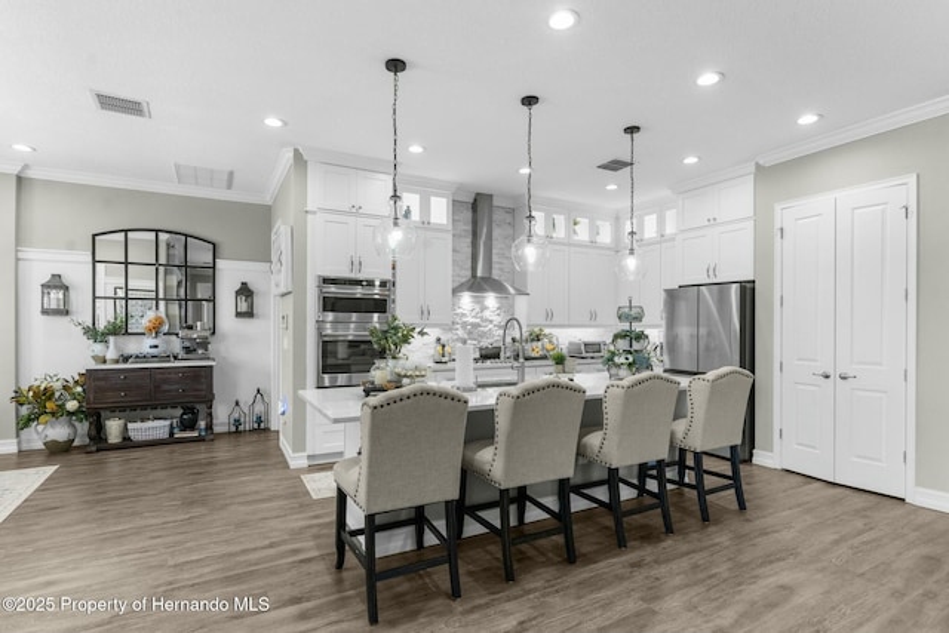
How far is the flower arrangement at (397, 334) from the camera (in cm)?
305.5
